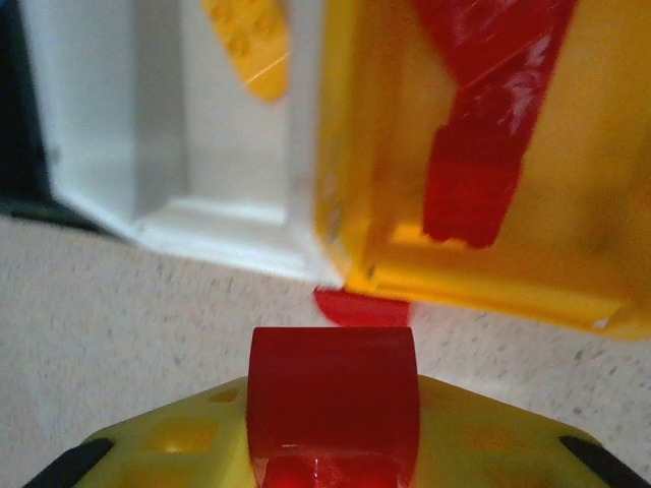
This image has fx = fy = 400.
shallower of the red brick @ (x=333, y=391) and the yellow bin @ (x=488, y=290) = the red brick
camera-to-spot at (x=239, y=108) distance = 212 mm
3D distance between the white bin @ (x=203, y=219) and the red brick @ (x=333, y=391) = 153 mm
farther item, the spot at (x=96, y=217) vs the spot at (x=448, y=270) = the spot at (x=96, y=217)
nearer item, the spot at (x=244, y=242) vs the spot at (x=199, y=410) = the spot at (x=199, y=410)
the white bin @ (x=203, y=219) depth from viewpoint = 204 mm
